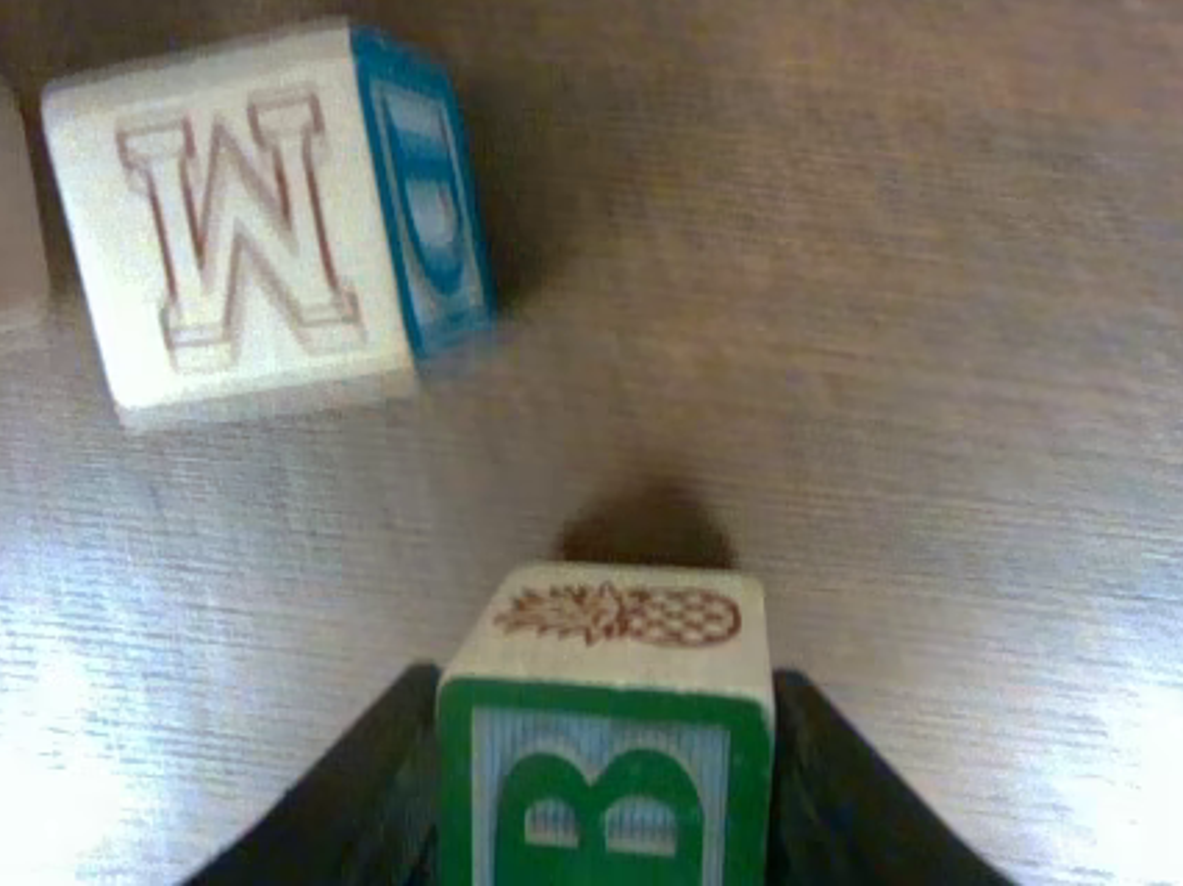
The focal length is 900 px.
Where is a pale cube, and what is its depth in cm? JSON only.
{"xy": [603, 706], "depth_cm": 7.5}
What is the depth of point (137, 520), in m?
0.123
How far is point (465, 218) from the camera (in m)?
0.103
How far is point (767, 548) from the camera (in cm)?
11.1
